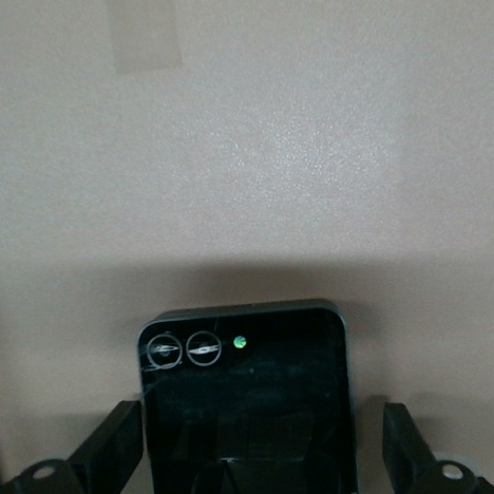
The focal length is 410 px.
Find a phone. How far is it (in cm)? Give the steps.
Pixel: (249, 424)
Endpoints: (145, 418), (350, 401)
Size in pixels = √((350 − 145)² + (418 − 401)²) = 206 px
Physical size ≈ 6.9 cm
Distance = focal length × physical size ÷ size in pixels = 410 × 6.9 ÷ 206 = 13.7 cm
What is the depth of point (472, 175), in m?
0.147
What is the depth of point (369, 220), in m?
0.147
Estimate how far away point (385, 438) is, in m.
0.143
